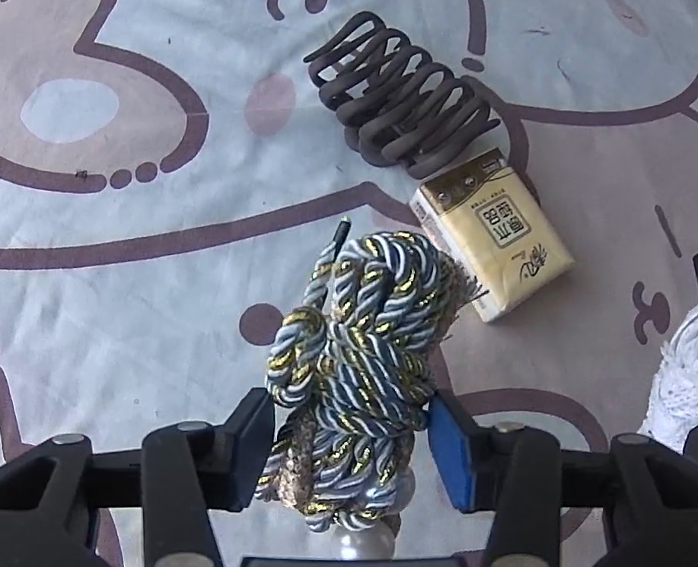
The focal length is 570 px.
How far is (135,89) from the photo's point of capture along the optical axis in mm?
302

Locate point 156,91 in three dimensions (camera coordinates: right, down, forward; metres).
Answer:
(-0.112, -0.110, 0.303)

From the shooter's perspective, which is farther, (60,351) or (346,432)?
(60,351)

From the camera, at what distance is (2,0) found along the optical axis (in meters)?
0.32

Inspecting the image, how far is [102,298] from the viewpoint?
0.863 feet

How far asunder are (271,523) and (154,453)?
17.0 cm

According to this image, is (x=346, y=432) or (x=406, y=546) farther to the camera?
(x=406, y=546)

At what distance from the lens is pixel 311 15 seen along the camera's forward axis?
0.33m

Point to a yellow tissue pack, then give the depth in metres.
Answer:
[495,240], 0.268 metres

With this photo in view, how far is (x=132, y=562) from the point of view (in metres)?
0.23

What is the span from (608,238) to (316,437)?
0.24 m

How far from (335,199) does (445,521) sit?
0.17m

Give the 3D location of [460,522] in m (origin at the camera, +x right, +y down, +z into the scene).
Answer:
(0.053, 0.114, 0.251)

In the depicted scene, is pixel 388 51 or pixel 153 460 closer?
pixel 153 460

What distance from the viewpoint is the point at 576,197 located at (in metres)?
0.32

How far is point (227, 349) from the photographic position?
0.26 m

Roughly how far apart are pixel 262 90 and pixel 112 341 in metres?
0.16

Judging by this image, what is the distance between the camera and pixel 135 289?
0.874 feet
